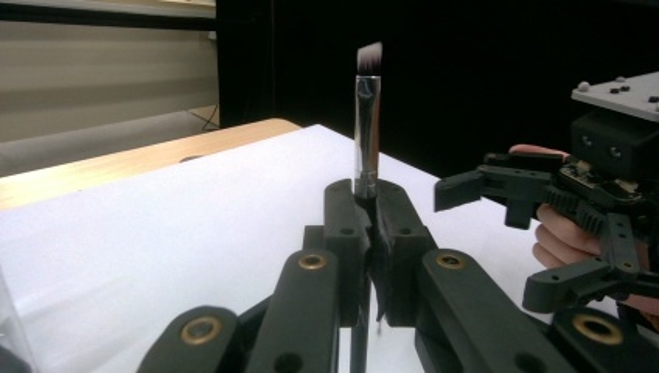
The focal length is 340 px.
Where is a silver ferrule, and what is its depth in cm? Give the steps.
Pixel: (367, 84)
Edges: (365, 198), (368, 77)
Apparent span = √((368 − 365)² + (198 − 77)²) = 121 px
Real span ≈ 3.3 cm
Depth = focal length × real span ÷ apparent span = 340 × 3.3 ÷ 121 = 9.3 cm
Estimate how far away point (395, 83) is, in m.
1.061
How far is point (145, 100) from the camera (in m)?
1.495
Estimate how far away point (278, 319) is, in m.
0.055
